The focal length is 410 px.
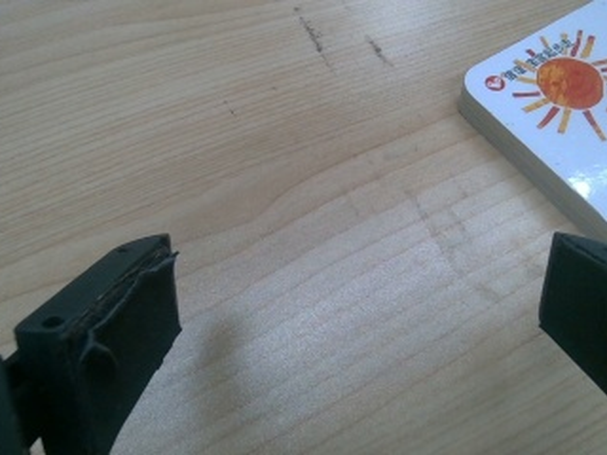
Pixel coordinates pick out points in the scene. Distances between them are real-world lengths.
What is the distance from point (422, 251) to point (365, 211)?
2.2 cm

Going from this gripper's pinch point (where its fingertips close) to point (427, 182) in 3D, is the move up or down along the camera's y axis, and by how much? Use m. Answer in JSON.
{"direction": "up", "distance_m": 0.021}

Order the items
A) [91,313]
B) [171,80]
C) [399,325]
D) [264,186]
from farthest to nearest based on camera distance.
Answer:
[171,80]
[264,186]
[399,325]
[91,313]

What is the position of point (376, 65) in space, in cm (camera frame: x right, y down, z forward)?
(2.9, -6.3, 15.9)

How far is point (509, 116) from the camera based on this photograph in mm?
132

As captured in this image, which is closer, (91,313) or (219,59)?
(91,313)

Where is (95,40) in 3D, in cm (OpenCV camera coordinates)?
(-8.7, -7.8, 17.2)

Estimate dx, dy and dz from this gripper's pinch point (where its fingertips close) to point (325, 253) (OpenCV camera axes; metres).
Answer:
(-0.006, 0.001, 0.014)

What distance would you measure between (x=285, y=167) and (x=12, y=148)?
0.328 feet

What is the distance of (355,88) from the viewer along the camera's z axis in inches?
6.08

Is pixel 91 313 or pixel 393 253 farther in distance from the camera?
pixel 393 253

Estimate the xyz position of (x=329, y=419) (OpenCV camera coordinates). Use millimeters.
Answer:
(7, 50, 106)

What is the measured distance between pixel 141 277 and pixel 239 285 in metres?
0.049

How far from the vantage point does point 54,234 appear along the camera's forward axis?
0.438 feet

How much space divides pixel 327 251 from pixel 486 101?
73mm

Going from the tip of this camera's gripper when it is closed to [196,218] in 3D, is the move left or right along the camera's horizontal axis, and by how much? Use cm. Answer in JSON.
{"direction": "left", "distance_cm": 4.7}

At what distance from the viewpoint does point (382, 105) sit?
15.0 cm

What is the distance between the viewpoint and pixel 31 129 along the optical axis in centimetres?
15.3

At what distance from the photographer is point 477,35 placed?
0.165 meters

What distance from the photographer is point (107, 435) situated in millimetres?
67

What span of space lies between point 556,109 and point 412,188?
54mm

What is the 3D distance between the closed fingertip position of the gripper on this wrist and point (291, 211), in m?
0.029

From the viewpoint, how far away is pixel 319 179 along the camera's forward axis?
0.138 metres

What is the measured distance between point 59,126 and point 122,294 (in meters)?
0.112

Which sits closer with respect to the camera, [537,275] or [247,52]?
[537,275]

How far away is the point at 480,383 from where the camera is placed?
0.108m

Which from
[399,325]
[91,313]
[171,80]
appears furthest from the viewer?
[171,80]
